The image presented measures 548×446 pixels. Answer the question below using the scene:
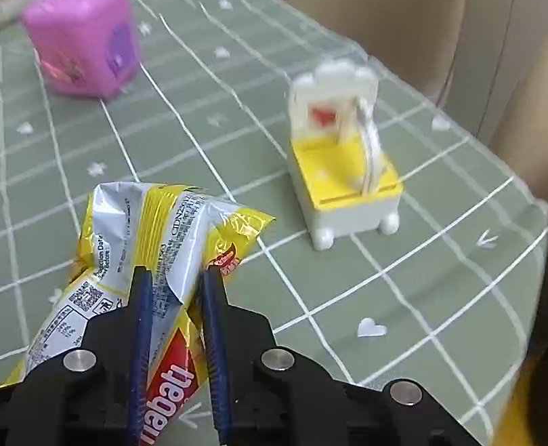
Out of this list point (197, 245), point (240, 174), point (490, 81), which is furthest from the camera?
point (490, 81)

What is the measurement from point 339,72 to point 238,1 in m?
0.30

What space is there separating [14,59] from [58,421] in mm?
488

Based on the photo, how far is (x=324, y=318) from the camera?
8.60 inches

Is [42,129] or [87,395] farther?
[42,129]

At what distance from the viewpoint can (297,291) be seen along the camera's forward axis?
0.23 m

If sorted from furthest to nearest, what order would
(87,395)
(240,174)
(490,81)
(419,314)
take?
(490,81) > (240,174) > (419,314) > (87,395)

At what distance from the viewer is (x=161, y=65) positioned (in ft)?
1.21

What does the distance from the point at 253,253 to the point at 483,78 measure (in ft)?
3.07

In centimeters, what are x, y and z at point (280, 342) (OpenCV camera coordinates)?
(0.5, 6.1, 21.0)

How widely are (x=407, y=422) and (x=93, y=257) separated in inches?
4.62

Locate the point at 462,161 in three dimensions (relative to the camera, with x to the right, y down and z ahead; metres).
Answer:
(0.140, -0.040, 0.284)

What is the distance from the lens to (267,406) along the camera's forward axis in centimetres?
7.6

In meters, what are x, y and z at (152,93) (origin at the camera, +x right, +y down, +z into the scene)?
(-0.103, -0.112, 0.339)

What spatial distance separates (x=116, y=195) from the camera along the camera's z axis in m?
0.14

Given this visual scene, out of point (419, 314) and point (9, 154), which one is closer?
point (419, 314)

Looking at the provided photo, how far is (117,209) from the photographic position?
14.2cm

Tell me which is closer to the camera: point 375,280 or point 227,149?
point 375,280

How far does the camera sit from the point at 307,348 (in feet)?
0.68

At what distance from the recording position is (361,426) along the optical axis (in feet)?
0.24

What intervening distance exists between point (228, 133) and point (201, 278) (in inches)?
7.99

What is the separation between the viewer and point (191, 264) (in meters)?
0.12

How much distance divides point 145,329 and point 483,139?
43.93 inches
